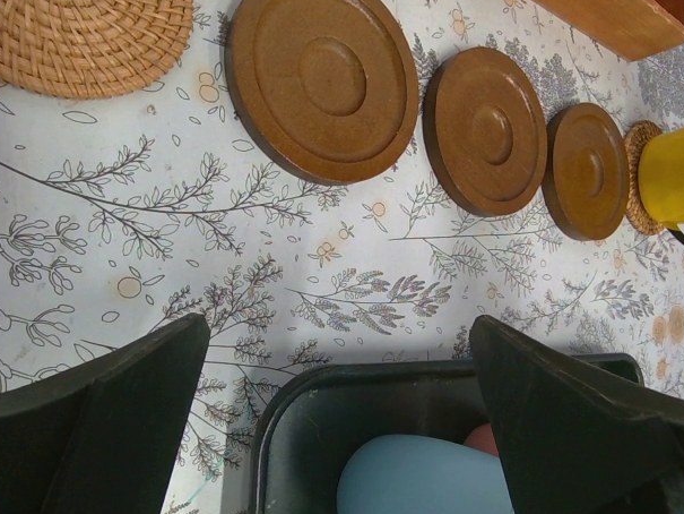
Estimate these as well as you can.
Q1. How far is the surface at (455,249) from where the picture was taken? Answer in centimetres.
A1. 28.0 cm.

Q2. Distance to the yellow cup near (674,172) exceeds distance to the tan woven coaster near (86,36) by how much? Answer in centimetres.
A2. 19.0 cm.

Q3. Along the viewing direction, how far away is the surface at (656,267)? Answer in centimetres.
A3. 42.3 cm.

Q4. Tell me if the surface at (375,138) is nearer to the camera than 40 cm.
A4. Yes.

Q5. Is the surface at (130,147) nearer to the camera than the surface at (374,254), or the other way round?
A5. The surface at (130,147).

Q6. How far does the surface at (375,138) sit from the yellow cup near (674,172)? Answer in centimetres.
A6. 28.7 cm.

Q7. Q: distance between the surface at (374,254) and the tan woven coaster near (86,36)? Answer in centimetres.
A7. 16.2 cm.

